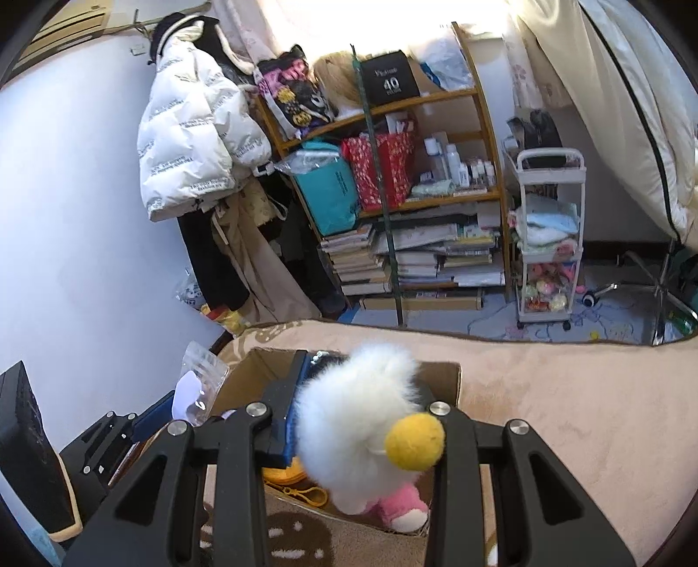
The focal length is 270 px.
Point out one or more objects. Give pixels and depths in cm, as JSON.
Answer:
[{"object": "white fluffy toy", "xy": [362, 406], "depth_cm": 7.1}]

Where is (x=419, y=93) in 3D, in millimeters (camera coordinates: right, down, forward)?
(208, -569, 612)

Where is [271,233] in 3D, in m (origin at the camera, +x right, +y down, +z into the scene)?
(-0.309, -0.224, 1.041)

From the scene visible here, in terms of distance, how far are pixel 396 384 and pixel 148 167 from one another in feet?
2.812

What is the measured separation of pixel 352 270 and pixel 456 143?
2.065 ft

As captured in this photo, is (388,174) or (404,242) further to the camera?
(404,242)

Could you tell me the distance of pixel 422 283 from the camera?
983 millimetres

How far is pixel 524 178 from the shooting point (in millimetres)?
497

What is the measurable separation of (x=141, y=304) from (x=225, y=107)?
2.806 ft

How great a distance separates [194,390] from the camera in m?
0.149

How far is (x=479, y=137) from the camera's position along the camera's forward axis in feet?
2.545

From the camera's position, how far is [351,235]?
0.936m

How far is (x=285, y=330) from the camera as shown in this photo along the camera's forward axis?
53.1 centimetres

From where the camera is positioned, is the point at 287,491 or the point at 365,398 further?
the point at 287,491

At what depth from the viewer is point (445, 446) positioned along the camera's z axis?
6.2 centimetres

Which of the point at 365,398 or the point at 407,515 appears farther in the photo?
the point at 407,515

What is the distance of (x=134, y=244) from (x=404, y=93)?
1167 mm

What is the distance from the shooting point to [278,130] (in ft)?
2.603
